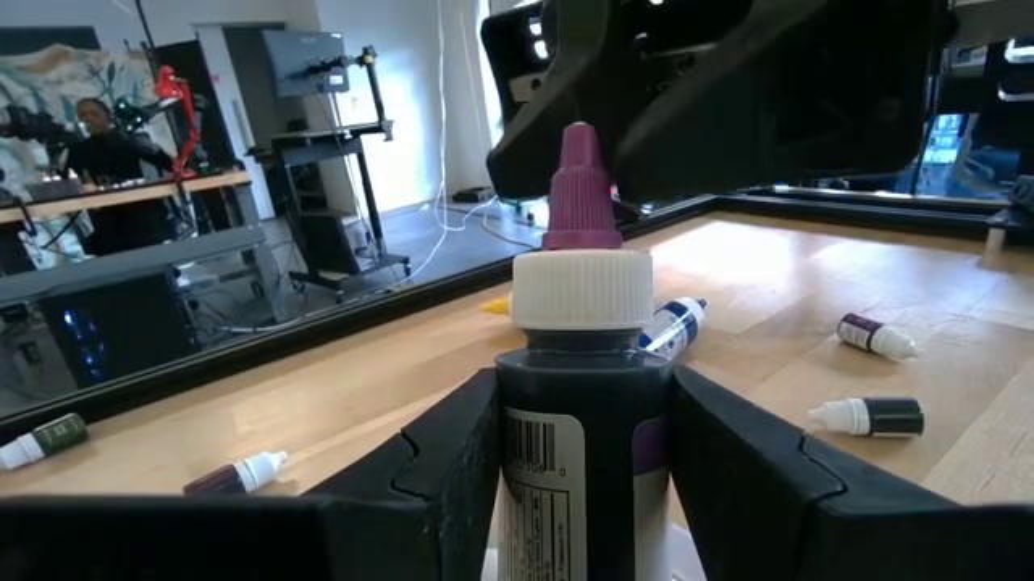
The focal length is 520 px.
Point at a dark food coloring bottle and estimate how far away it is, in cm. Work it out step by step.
Pixel: (584, 384)
Edges: (504, 353), (648, 352)
Apparent size = √((648 − 504)² + (353 − 352)²) = 144 px
Physical size ≈ 2.7 cm
Distance from the camera = focal length × physical size / apparent size = 520 × 2.7 / 144 = 9.8 cm
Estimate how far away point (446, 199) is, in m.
5.506
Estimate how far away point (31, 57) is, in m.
3.491
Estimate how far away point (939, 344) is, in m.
0.338
